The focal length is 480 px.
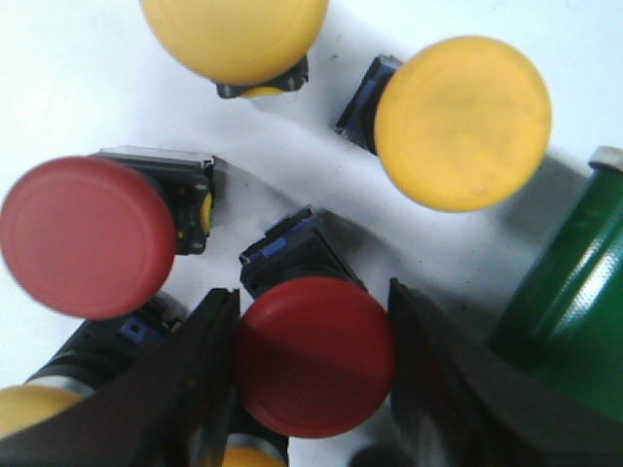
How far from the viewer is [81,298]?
0.356 feet

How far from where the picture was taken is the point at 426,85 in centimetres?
10.1

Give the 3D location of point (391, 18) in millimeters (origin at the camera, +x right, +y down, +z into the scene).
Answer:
(28, -68, 170)

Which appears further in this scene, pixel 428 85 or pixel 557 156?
pixel 557 156

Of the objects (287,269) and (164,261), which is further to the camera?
(287,269)

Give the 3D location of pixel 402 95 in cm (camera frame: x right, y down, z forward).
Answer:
(1.9, -2.5, 10.2)

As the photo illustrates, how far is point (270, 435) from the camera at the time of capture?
0.462 ft

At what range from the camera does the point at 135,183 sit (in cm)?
10.5

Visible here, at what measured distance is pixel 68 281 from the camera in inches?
4.23

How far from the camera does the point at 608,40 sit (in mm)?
174

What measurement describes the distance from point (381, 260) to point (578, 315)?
0.259 feet

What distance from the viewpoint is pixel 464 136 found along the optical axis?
104mm

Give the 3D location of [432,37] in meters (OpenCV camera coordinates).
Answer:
(0.043, -0.062, 0.171)

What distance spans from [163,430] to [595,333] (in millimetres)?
107

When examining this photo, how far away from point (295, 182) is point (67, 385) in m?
0.10

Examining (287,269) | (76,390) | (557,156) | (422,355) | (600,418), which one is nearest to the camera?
(600,418)

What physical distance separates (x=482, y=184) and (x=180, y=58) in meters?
0.07

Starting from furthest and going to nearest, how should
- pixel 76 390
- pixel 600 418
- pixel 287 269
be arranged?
pixel 287 269 > pixel 76 390 > pixel 600 418

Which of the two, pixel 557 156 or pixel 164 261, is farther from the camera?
pixel 557 156

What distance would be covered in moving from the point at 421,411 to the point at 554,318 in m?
0.05

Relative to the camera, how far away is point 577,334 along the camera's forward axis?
0.12 m

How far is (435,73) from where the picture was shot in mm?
100

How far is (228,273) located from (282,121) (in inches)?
2.49
